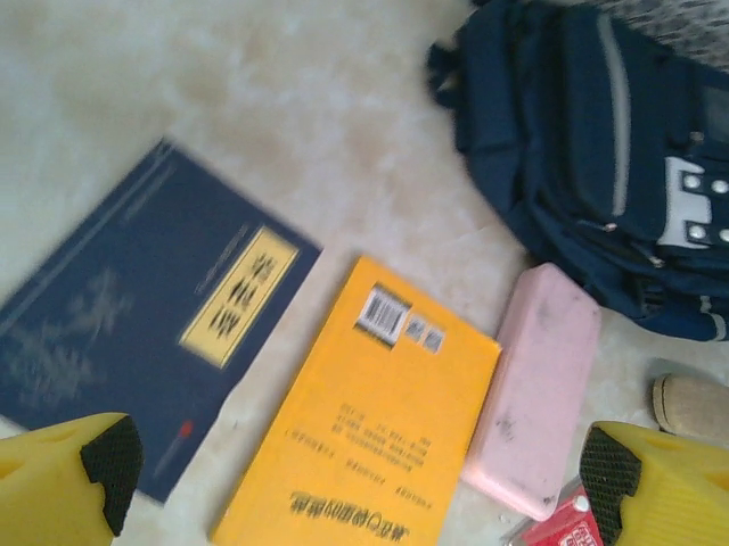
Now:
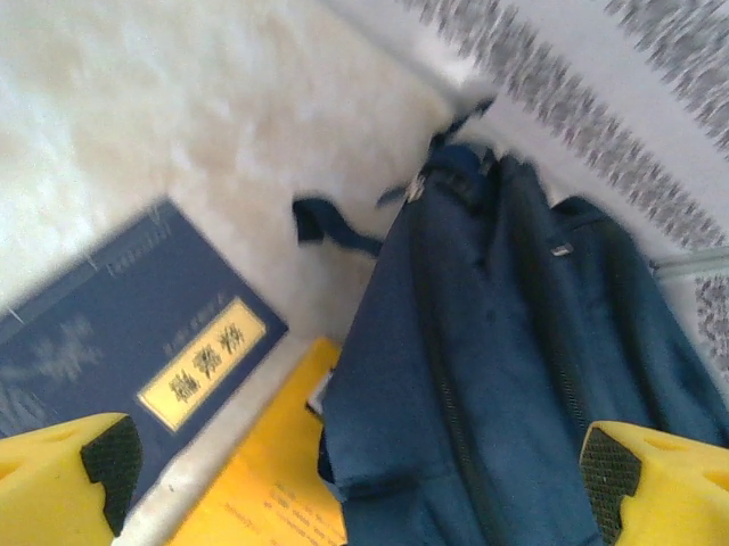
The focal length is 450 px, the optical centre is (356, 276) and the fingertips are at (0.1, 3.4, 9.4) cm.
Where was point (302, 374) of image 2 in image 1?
[347, 295]
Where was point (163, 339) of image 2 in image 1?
[194, 280]
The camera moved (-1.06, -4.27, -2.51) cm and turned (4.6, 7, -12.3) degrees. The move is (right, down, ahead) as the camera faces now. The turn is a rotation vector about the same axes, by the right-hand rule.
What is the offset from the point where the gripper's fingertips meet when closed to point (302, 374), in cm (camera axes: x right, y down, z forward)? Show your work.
In image 1: (347, 295)
Lens distortion: small
Without the rotation = (347, 295) rotated by (-4.6, -7, 12.3) degrees = (284, 323)
Disparity in y = 323 − 374 = -51 px
Pixels from centre = 323 − 276 = 47 px
Depth = (focal length × move down − pixels from centre × move ahead) / disparity = (450 × (-4.27) − 47 × (-2.51)) / (-51) = (-1921.5 − (-117.97)) / (-51) = -1803.53 / (-51) = 35.4 cm
Right of the camera = (x − centre x) × depth / focal length = (302 − 356) × 35.4 / 450 = -4.2 cm
Down from the camera = (y − centre y) × depth / focal length = (374 − 276) × 35.4 / 450 = 7.7 cm
Offset = (right, down, depth) − fingertips = (-4.2, 7.7, 35.4) − (0.1, 3.4, 9.4) = (-4.3, 4.3, 26.0) cm
Would closing now pinch that exact spot? no
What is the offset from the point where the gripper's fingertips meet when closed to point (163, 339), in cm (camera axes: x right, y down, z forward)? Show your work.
In image 1: (194, 280)
Lens distortion: small
Without the rotation = (194, 280) rotated by (-4.6, -7, 12.3) degrees = (128, 274)
Disparity in y = 274 − 339 = -65 px
Pixels from centre = 274 − 276 = -2 px
Depth = (focal length × move down − pixels from centre × move ahead) / disparity = (450 × (-4.27) − (-2) × (-2.51)) / (-65) = (-1921.5 − 5.02) / (-65) = -1926.52 / (-65) = 29.6 cm
Right of the camera ≈ -12.9 cm
Down from the camera ≈ 4.2 cm
Offset = (right, down, depth) − fingertips = (-12.9, 4.2, 29.6) − (0.1, 3.4, 9.4) = (-13.0, 0.8, 20.2) cm
Would closing now pinch that exact spot? no
